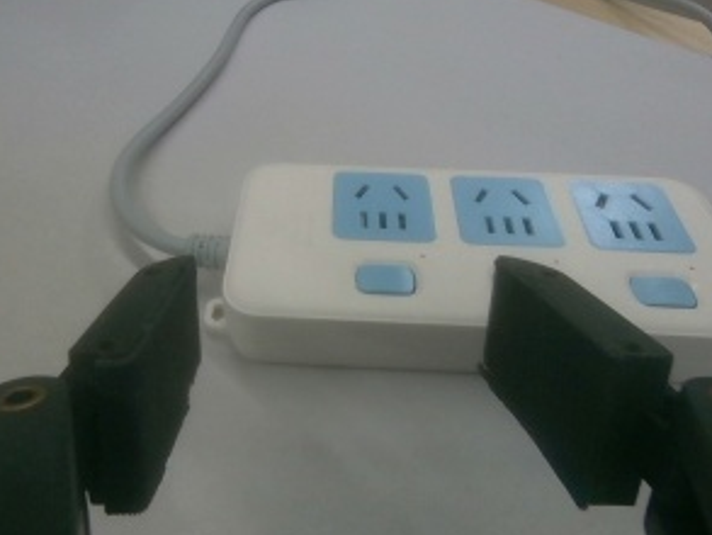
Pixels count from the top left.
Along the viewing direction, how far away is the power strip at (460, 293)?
I'd say 16.4 centimeters.
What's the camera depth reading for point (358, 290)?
It's roughly 16.2 centimeters from the lens.
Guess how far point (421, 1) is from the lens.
Estimated at 36.0 centimeters.
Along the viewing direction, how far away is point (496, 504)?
About 15.6 centimeters from the camera.
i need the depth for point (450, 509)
I'd estimate 15.4 centimeters.
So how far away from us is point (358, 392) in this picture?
Close to 17.3 centimeters.
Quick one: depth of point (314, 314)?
15.6 centimeters.
